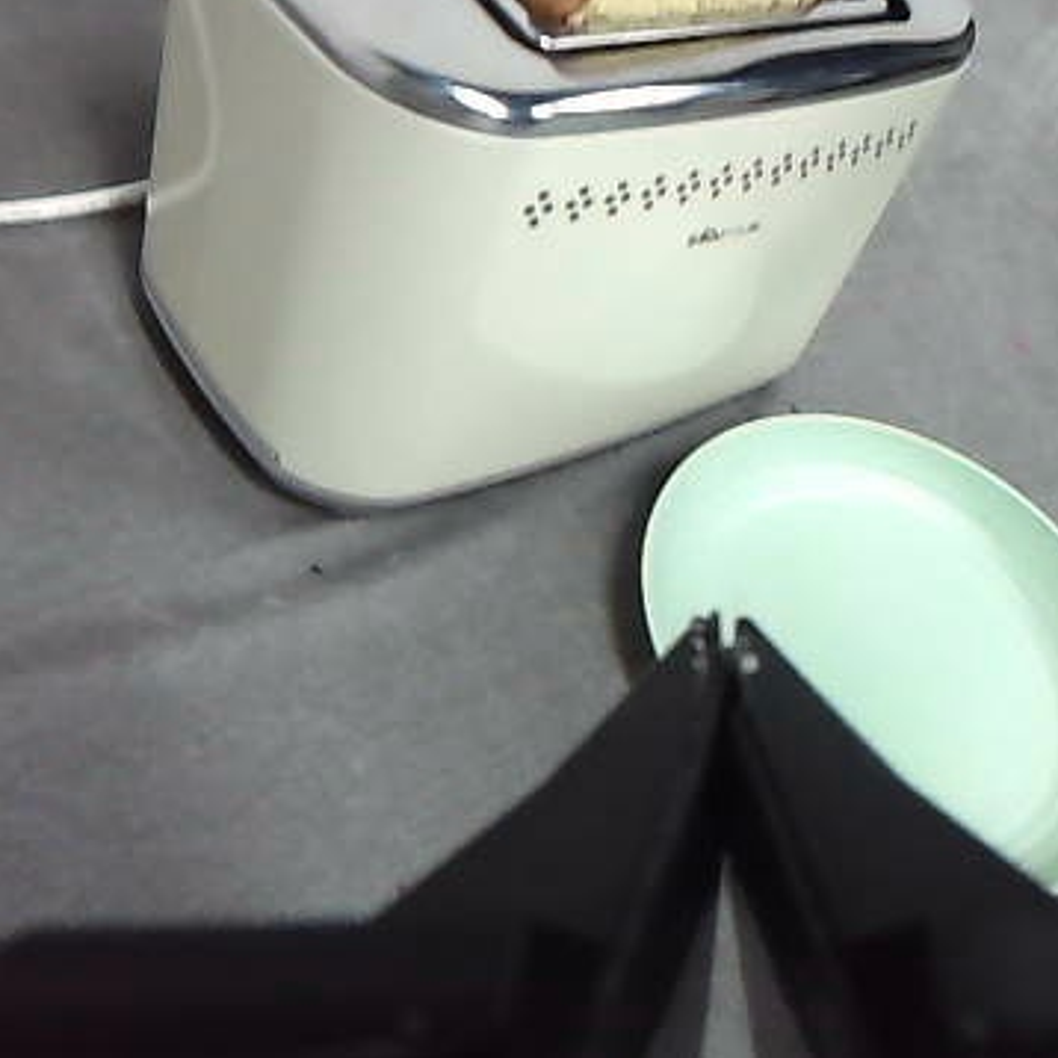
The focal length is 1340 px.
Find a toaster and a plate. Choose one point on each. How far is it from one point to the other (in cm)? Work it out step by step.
Toaster: pixel (459, 243), depth ≈ 36.2 cm
Plate: pixel (908, 580), depth ≈ 51.7 cm
Offset across the image ≈ 18.2 cm
Depth offset = 51.7 - 36.2 = 15.5 cm
Straight-line distance = √(offset across the image² + depth offset²) = √(18.2² + 15.5²) = 23.9 cm
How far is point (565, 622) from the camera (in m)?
0.454
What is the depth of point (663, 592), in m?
0.458
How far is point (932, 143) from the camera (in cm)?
78.5
